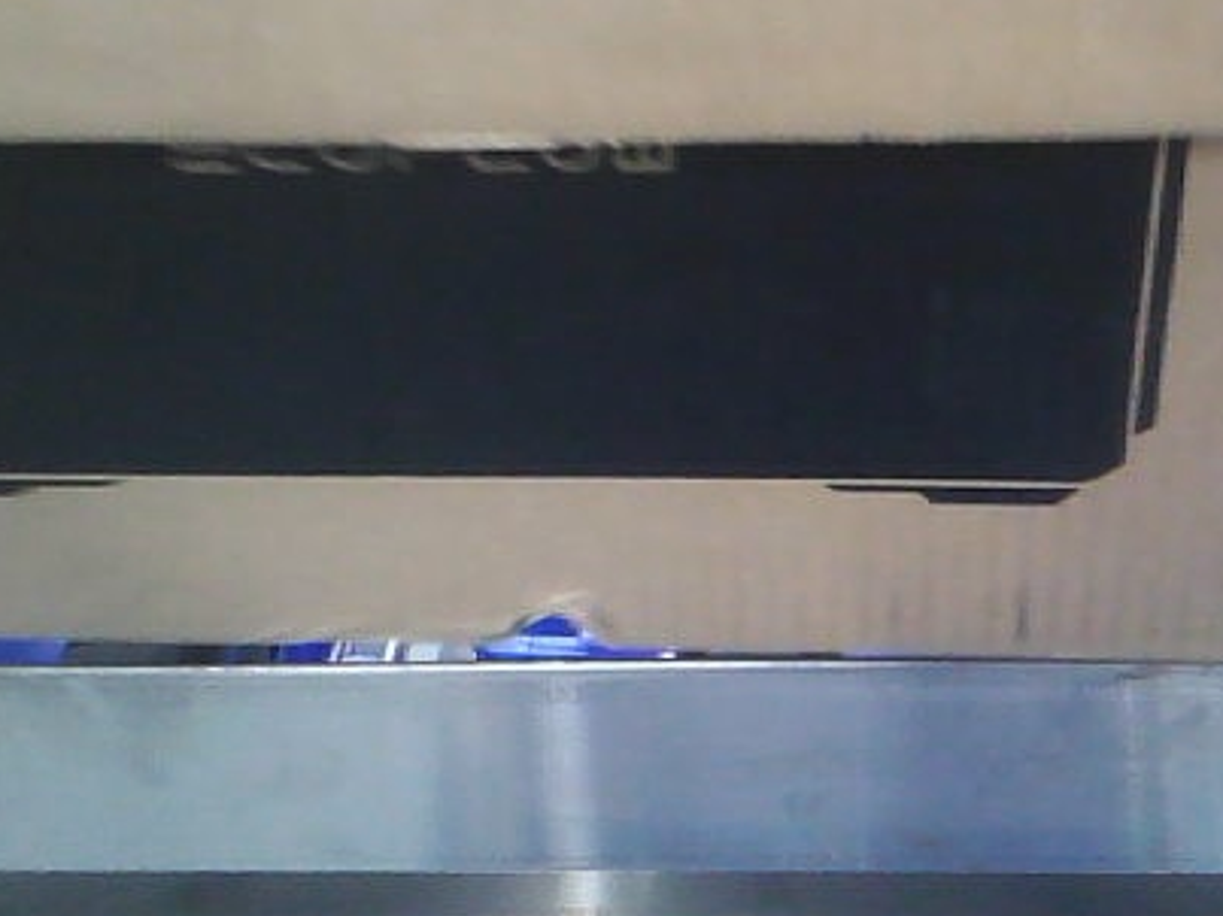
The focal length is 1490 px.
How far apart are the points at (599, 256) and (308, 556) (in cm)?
8.9
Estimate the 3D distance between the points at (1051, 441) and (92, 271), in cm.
16.9
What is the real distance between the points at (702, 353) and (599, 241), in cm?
2.7
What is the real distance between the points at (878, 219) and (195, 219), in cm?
11.4
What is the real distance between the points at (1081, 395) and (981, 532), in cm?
3.5
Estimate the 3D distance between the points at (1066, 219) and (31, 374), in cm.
18.5
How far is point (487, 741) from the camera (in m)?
0.323
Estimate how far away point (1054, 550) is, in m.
0.278
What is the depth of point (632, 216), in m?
0.248
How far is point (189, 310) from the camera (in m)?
0.258
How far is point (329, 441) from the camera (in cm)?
27.2
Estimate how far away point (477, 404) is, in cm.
26.8
